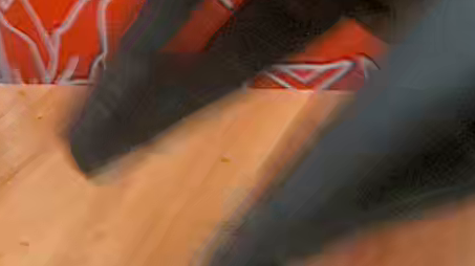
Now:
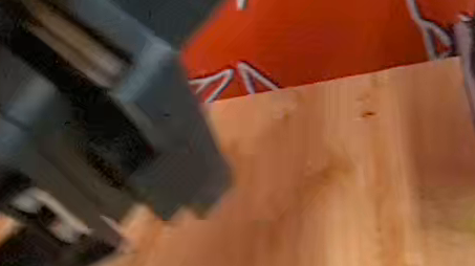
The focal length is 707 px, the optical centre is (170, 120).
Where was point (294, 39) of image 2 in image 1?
hidden
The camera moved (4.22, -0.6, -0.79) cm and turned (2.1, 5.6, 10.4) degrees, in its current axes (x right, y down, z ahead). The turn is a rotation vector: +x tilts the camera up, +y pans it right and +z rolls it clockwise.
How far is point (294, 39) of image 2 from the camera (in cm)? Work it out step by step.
Match in image 1: hidden, so can't triangulate
Depth ≈ 77.4 cm
